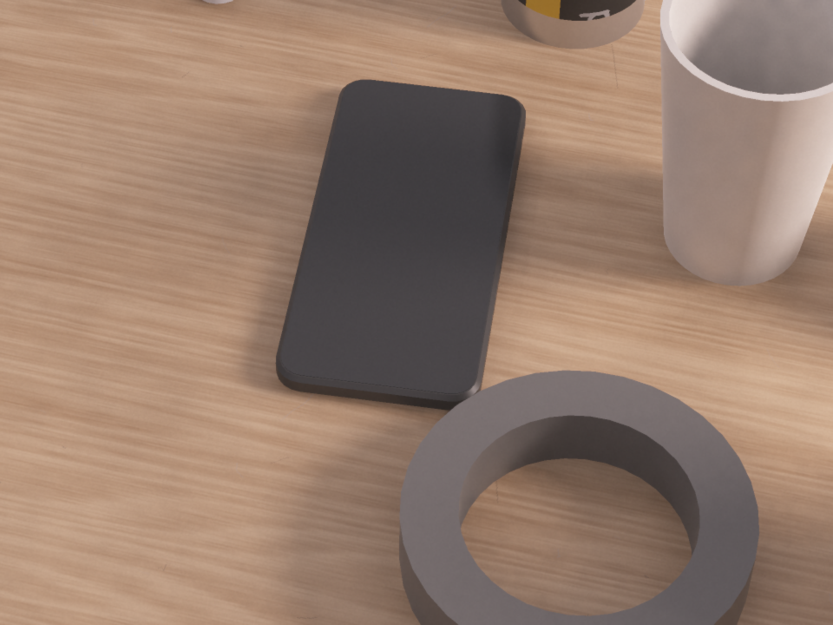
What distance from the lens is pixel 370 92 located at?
2.814 feet

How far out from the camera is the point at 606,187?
2.754 ft

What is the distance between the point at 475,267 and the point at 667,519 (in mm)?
118

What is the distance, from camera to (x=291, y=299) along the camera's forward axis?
0.795 metres

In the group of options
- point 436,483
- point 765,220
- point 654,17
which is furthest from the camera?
point 654,17

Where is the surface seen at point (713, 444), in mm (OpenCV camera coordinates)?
(96, 43, 736)

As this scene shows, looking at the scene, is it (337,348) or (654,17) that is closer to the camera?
(337,348)

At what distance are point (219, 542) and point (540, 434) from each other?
110 millimetres

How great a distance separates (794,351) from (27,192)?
28.3 centimetres

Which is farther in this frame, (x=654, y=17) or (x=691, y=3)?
(x=654, y=17)

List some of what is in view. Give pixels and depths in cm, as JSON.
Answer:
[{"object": "phone", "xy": [403, 246], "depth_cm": 81.0}]

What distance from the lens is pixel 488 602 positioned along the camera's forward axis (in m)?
0.698

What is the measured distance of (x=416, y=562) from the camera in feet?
2.319

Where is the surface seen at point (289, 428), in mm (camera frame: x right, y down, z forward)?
(-43, 39, 769)

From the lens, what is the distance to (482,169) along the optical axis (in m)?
0.833

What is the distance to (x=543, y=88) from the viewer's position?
871 mm

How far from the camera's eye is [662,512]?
74.8cm

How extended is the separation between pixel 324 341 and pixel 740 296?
0.149 metres
